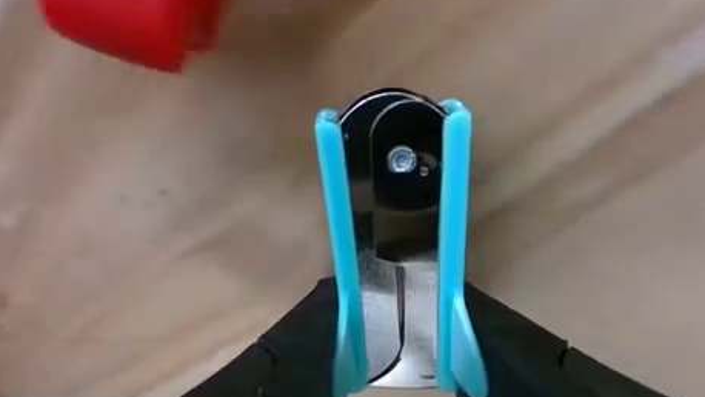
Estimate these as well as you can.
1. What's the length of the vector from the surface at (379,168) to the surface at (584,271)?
6.1cm
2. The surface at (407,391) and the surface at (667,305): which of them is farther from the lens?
the surface at (407,391)
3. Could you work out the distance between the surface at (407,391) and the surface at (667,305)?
7.0cm
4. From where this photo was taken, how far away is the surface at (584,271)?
11.5cm
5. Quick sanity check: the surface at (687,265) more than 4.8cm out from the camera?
yes
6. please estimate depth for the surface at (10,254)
12.1cm
